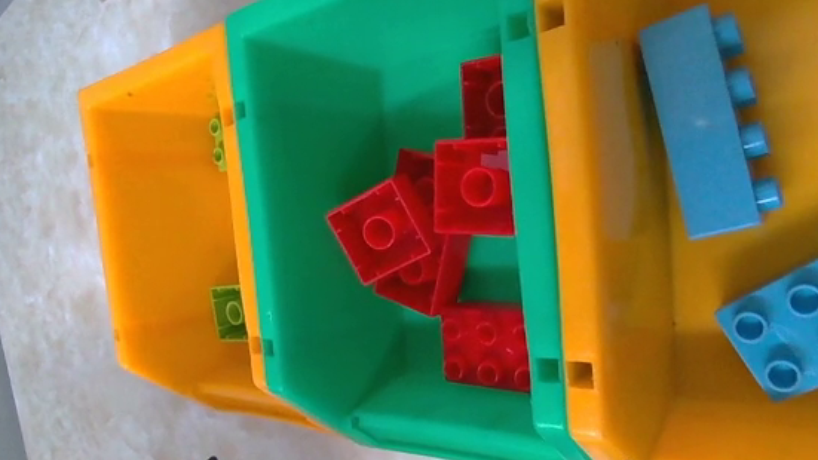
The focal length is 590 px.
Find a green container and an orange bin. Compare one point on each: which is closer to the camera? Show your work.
Green container: at (346, 60), depth ~ 24.3 cm
Orange bin: at (171, 211), depth ~ 31.4 cm
Depths: 24.3 < 31.4
Closer: green container
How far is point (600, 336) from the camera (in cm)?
14.4
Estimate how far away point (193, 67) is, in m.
0.237
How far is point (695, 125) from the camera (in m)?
0.164
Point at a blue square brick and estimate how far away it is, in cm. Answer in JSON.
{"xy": [805, 333], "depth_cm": 16.5}
